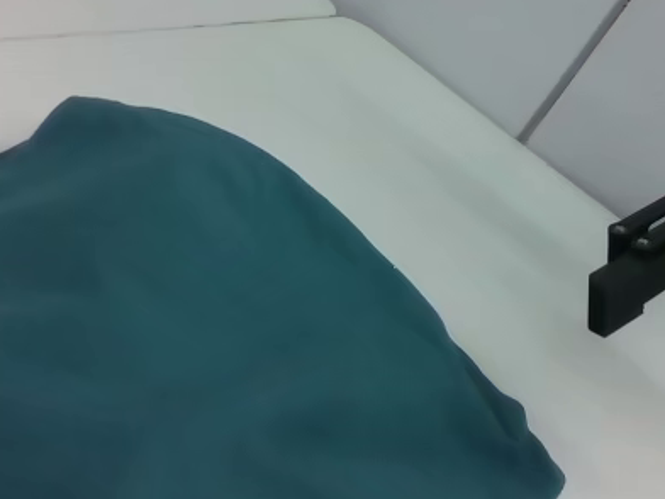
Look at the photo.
Give the depth of the point at (124,165) relative to the camera.
Roughly 35.6 centimeters.
How far from the camera would you say the point at (550,325) is?
Roughly 57.6 centimeters.
What's the z-distance of the point at (424,160) from the camera?
Roughly 67.1 centimeters.
